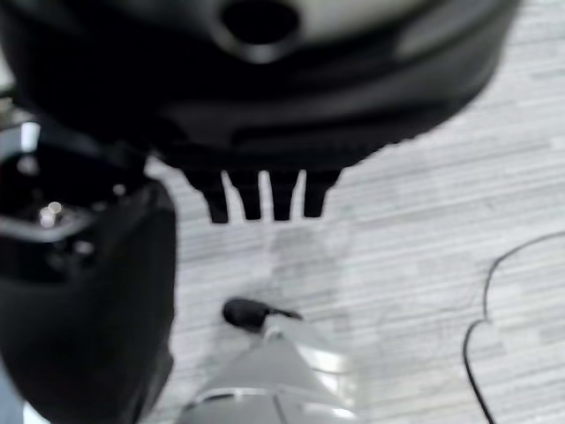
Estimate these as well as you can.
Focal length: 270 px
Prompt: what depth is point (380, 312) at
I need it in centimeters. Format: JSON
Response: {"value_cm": 58.0}

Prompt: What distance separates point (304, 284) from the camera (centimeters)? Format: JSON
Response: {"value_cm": 61.1}

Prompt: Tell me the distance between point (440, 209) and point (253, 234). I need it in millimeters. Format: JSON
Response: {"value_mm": 429}

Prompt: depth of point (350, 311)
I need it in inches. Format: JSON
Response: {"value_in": 23.2}

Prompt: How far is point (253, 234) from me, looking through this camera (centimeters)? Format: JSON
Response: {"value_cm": 64.5}

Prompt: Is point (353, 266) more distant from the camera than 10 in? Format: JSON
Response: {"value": true}

